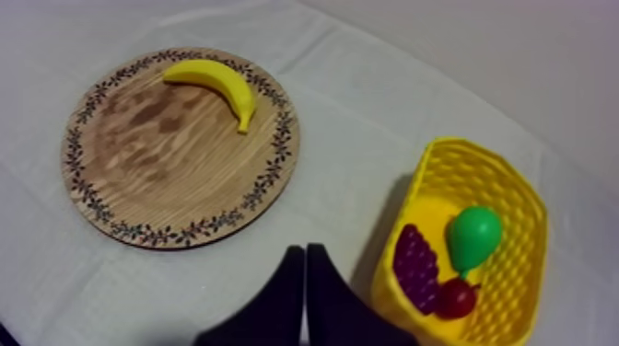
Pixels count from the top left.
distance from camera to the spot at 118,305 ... 30cm
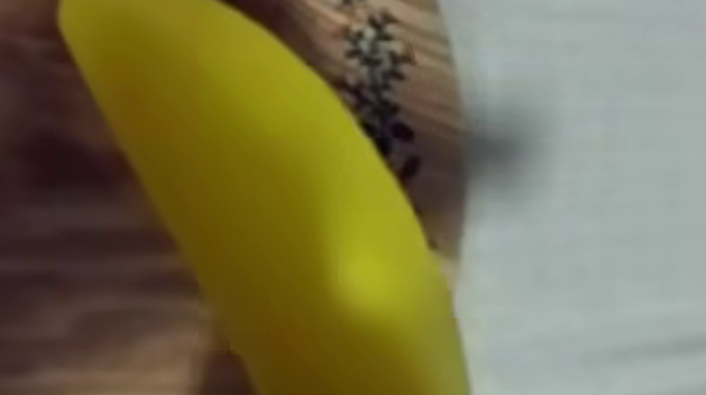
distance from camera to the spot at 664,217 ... 28cm
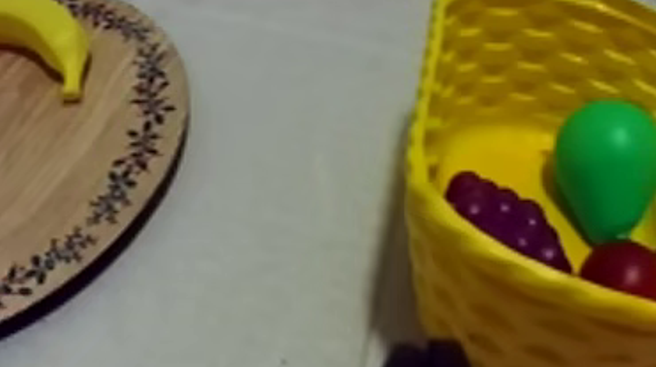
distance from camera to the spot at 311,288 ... 32cm
